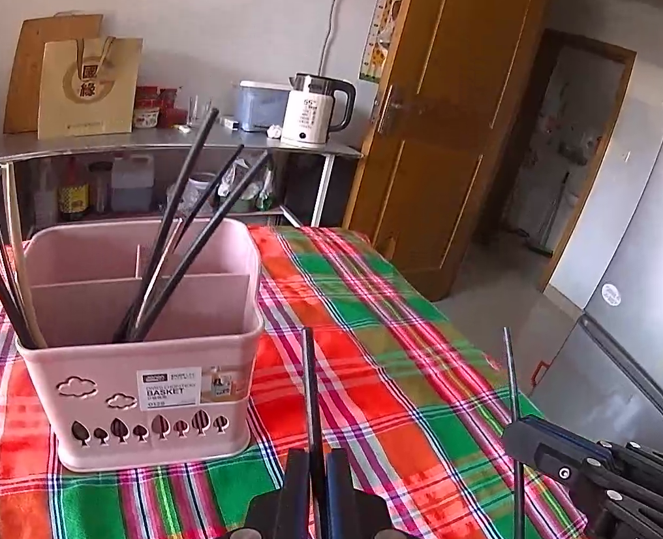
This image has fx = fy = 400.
<question>What's the camera's distance to point <69, 351>?</question>
<answer>17.5 centimetres</answer>
<question>Quick check: how far is point <635, 390> from point <417, 259>?</question>
<answer>117.4 centimetres</answer>
<question>Depth check: is point <199, 46> in front of point <462, 294> from the camera's point of view? Answer yes or no.</question>
<answer>Yes</answer>
